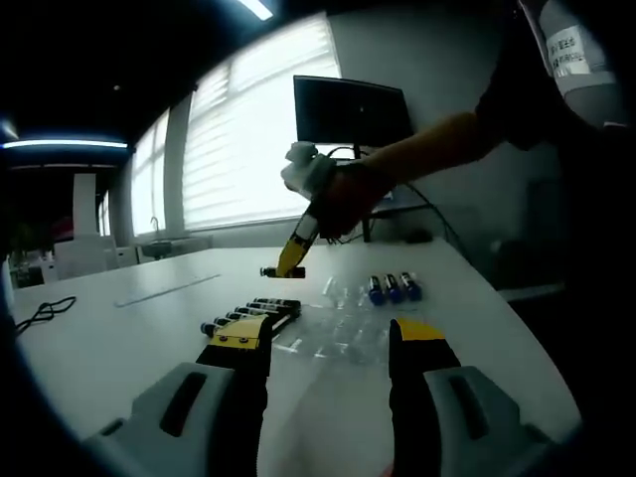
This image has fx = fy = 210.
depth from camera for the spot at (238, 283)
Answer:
46.8cm
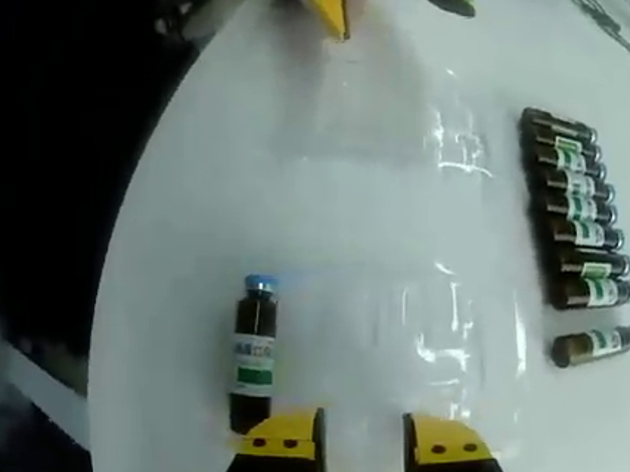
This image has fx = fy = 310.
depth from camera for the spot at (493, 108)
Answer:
18.9cm
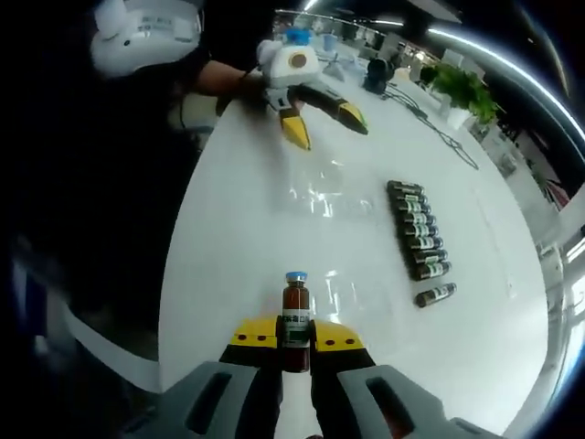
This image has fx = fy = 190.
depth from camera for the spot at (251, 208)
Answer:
20.5cm
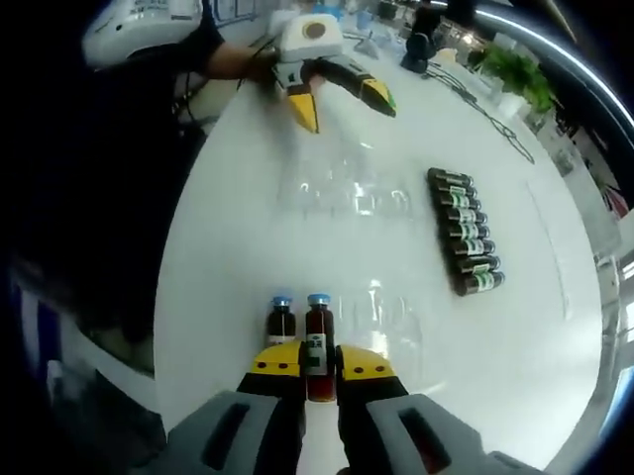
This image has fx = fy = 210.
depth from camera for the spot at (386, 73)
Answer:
37.3cm
